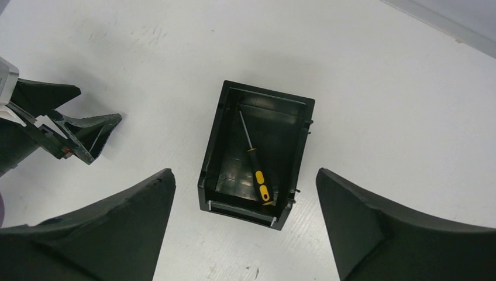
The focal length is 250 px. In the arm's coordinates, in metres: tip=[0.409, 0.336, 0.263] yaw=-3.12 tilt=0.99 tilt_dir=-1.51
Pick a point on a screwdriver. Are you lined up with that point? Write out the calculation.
Screwdriver: at (264, 191)
Spot straight below the gripper: (257, 171)
Gap right in the image ~ 0.009 m
Gap up in the image ~ -0.029 m
Image right, in the arm's axes = (cos(yaw), sin(yaw)) = (cos(-3.12), sin(-3.12)) = (-1.000, -0.022)
Image up, in the arm's axes = (-sin(yaw), cos(yaw)) = (0.022, -1.000)
Move = gap right * image right + gap up * image up = 0.009 * (-1.000, -0.022) + (-0.029) * (0.022, -1.000) = (-0.010, 0.029) m
Target = tip + move = (0.409, 0.336) + (-0.010, 0.029) = (0.399, 0.365) m
Length of the move = sqrt((-0.010)**2 + 0.029**2) = 0.031 m
Lined up (within 0.02 m)? 0.031 >= 0.02, so no
